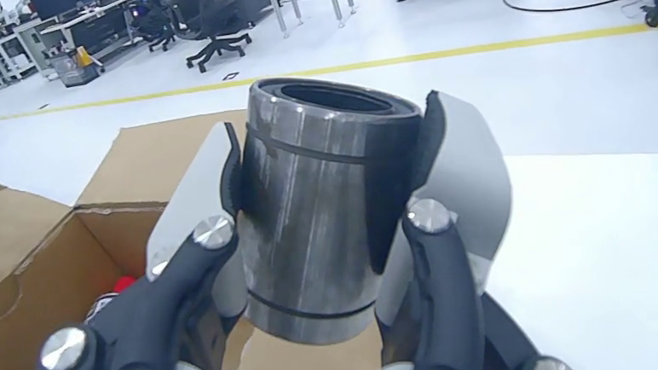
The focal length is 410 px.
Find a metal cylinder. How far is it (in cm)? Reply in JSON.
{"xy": [329, 153], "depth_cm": 9.5}
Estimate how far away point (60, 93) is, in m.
4.90
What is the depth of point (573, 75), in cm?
174.6
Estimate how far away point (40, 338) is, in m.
0.42
